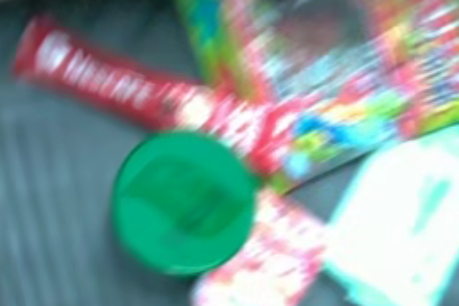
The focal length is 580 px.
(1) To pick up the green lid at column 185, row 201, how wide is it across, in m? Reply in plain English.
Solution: The real-world width of the green lid at column 185, row 201 is close to 0.064 m.
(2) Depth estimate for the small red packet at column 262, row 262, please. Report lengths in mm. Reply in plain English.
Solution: The small red packet at column 262, row 262 is at a depth of 315 mm.
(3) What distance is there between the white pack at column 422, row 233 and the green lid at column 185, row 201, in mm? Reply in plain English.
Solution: Going straight from the white pack at column 422, row 233 to the green lid at column 185, row 201 covers 154 mm.
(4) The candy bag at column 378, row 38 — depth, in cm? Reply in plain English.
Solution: In this image, the depth of the candy bag at column 378, row 38 is roughly 31.9 cm.
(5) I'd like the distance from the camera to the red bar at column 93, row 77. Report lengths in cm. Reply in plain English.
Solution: In this image, the depth of the red bar at column 93, row 77 is roughly 31.1 cm.
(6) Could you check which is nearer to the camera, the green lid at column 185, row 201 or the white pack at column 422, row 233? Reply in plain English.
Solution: Of the green lid at column 185, row 201 and the white pack at column 422, row 233, the lower depth value goes to the green lid.
